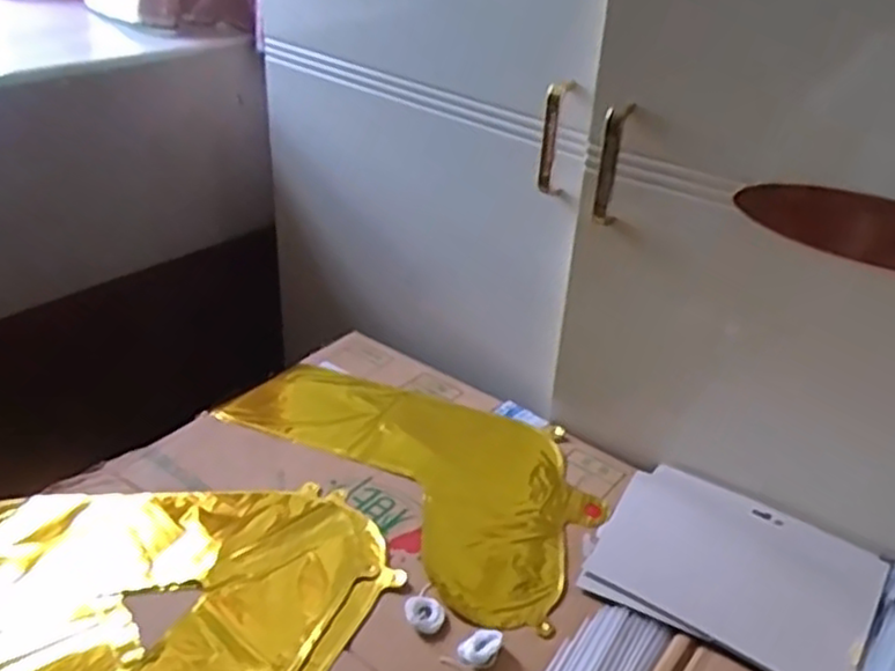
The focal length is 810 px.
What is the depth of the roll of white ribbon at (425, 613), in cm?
59.6
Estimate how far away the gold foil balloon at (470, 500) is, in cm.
75.9
